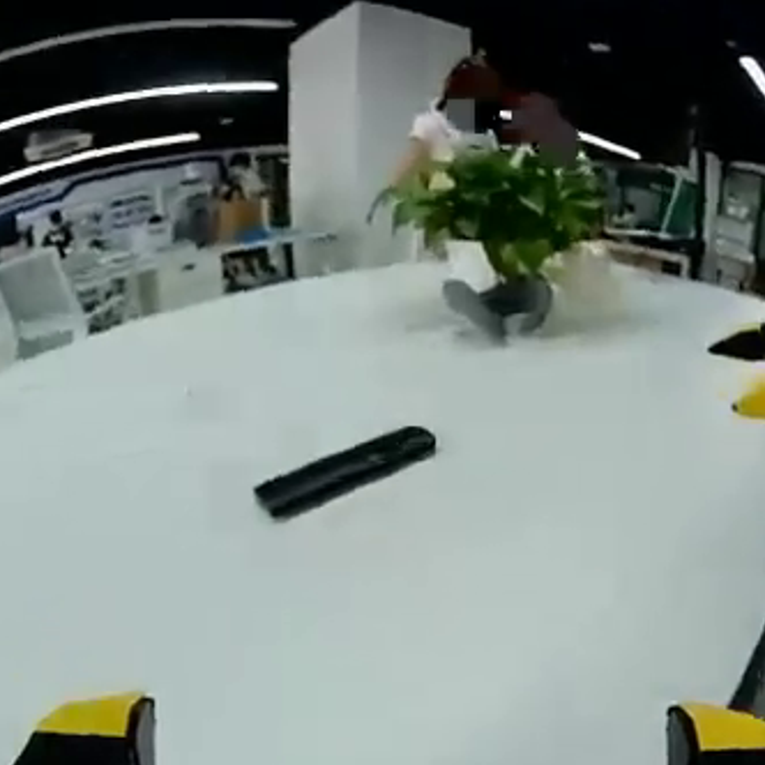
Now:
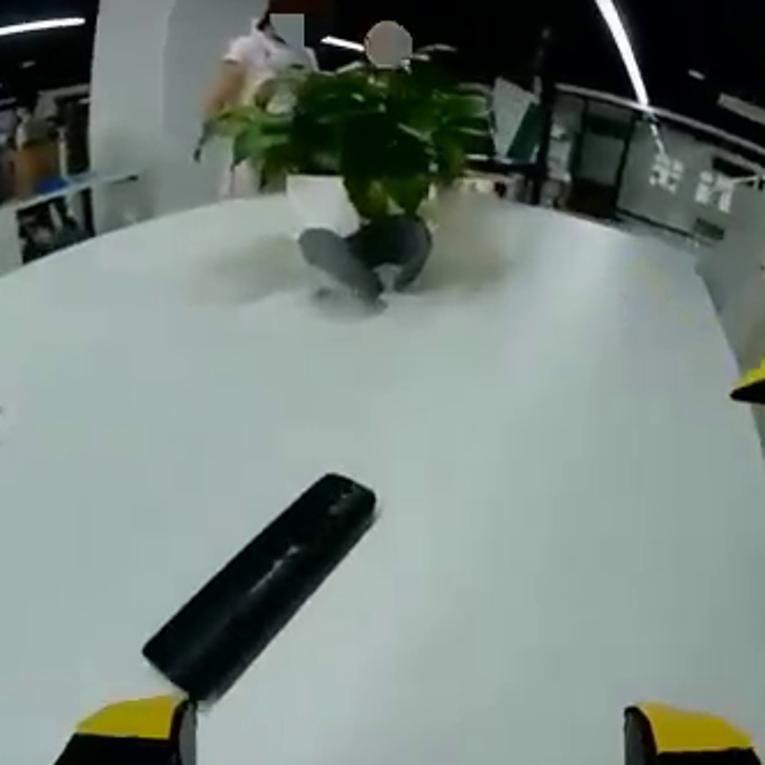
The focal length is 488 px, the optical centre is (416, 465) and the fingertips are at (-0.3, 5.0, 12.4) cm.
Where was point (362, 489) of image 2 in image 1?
[429, 437]
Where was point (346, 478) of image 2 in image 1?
[422, 428]
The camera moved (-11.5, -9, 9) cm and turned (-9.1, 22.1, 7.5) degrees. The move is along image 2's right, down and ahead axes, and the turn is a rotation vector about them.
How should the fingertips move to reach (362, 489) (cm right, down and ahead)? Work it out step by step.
Same point in image 1: (429, 437)
Lens distortion: small
With the camera's turn undone = (429, 437) rotated by (9.1, -22.1, -7.5) degrees = (221, 364)
Parallax in x = 221 - 362 = -141 px
Pixels from centre = 221 - 416 = -195 px
Depth = (focal length * move right - pixels from centre * move ahead) / parallax = (488 * (-11.5) - (-195) * 9) / (-141) = (-5612 - (-1755)) / (-141) = -3857 / (-141) = 27.4 cm
Right of the camera = (x - centre x) * depth / focal length = (362 - 416) * 27.4 / 488 = -3.0 cm
Down from the camera = (y - centre y) * depth / focal length = (489 - 465) * 27.4 / 488 = 1.3 cm
Offset = (right, down, depth) - fingertips = (-3.0, 1.3, 27.4) - (-0.3, 5.0, 12.4) = (-2.7, -3.7, 15.0) cm
Between the fingers? no
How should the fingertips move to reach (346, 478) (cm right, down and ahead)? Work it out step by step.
Same point in image 1: (422, 428)
Lens distortion: small
With the camera's turn undone = (422, 428) rotated by (9.1, -22.1, -7.5) degrees = (211, 354)
Parallax in x = 211 - 346 = -135 px
Pixels from centre = 211 - 416 = -205 px
Depth = (focal length * move right - pixels from centre * move ahead) / parallax = (488 * (-11.5) - (-205) * 9) / (-135) = (-5612 - (-1845)) / (-135) = -3767 / (-135) = 27.9 cm
Right of the camera = (x - centre x) * depth / focal length = (346 - 416) * 27.9 / 488 = -4.0 cm
Down from the camera = (y - centre y) * depth / focal length = (478 - 465) * 27.9 / 488 = 0.7 cm
Offset = (right, down, depth) - fingertips = (-4.0, 0.7, 27.9) - (-0.3, 5.0, 12.4) = (-3.7, -4.3, 15.5) cm
Between the fingers? no
